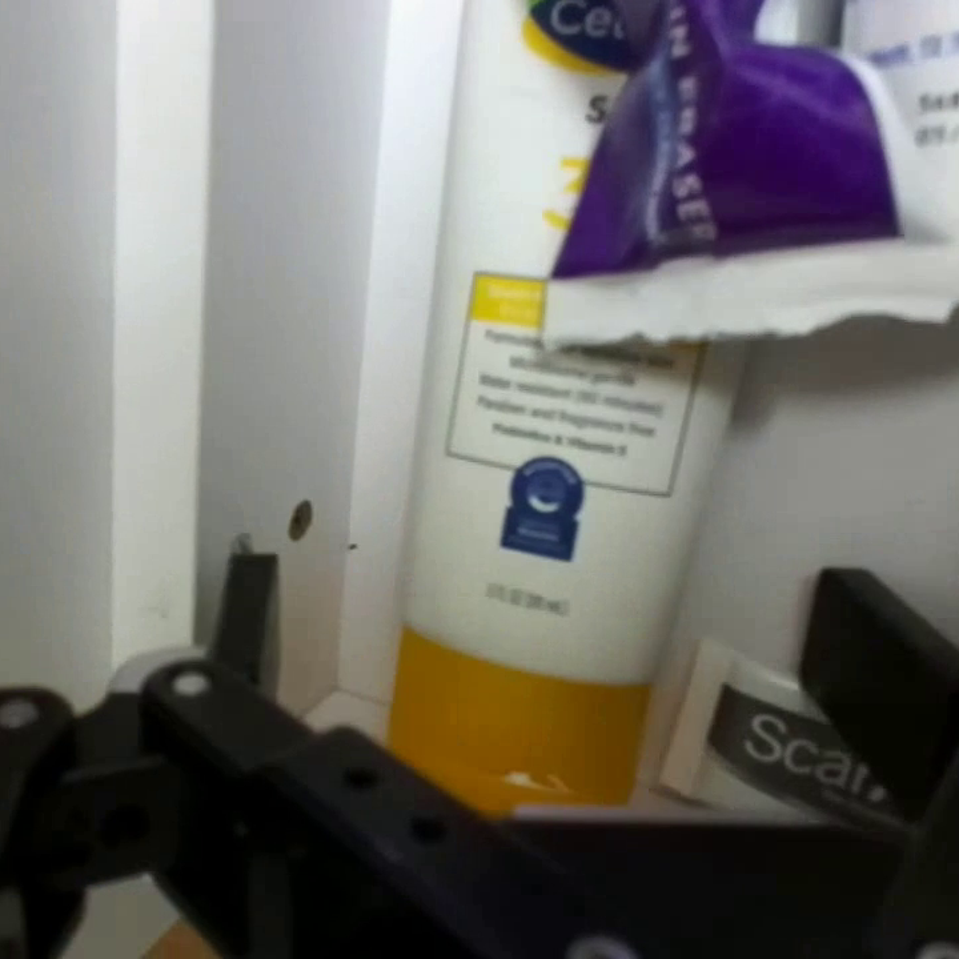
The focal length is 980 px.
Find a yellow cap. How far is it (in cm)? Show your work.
Location: (516, 737)
Edges: (391, 708), (635, 764)
Size in the image = √((635 - 391)² + (764 - 708)²) = 250 px
Real size ≈ 4.5 cm
Distance from the camera = focal length · real size / size in the image = 980 · 4.5 / 250 = 17.6 cm
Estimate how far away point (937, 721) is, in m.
0.13
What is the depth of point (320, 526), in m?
0.19
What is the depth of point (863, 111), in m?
0.12
